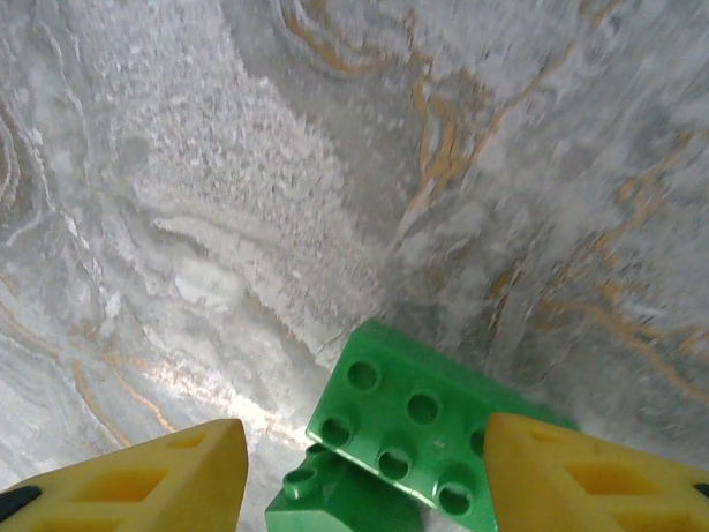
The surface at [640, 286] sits four inches from the camera.
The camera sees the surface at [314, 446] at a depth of five inches.
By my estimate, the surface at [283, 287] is five inches from the camera.
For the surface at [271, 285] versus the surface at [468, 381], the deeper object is the surface at [271, 285].
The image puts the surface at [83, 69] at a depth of six inches.
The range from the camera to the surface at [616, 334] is four inches.
